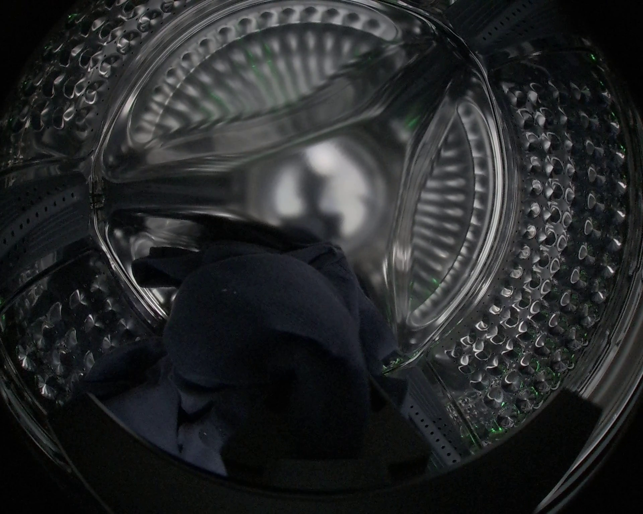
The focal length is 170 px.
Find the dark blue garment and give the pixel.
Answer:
(269,322)

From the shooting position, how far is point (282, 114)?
8.8 centimetres

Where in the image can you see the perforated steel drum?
(549,200)
